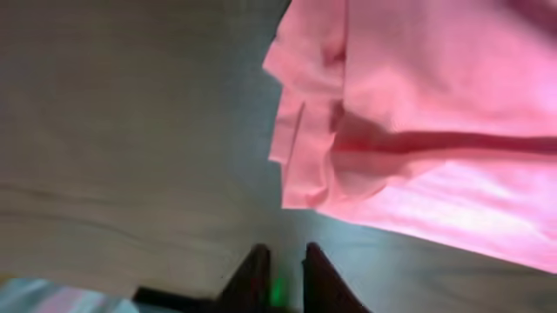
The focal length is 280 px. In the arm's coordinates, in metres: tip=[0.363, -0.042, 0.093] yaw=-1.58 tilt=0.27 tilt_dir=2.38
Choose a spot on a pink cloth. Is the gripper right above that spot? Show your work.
Pink cloth: pixel (414, 147)
Spot straight below the gripper: (308, 123)
Offset right in the picture ~ 0.055 m
Offset up in the picture ~ 0.005 m (as if seen from straight overhead; perspective puts the point's pixel below the landing spot)
Picture right, in the arm's axes = (cos(yaw), sin(yaw)) = (cos(-1.58), sin(-1.58)) = (-0.009, -1.000)
Picture up, in the arm's axes = (-sin(yaw), cos(yaw)) = (1.000, -0.009)
Move = offset right * picture right + offset up * picture up = 0.055 * (-0.009, -1.000) + 0.005 * (1.000, -0.009) = (0.005, -0.055) m
Target = tip + move = (0.363, -0.042) + (0.005, -0.055) = (0.368, -0.097) m
Length of the move = sqrt(0.005**2 + (-0.055)**2) = 0.055 m
Lined up (within 0.02 m)? 0.055 >= 0.02, so no
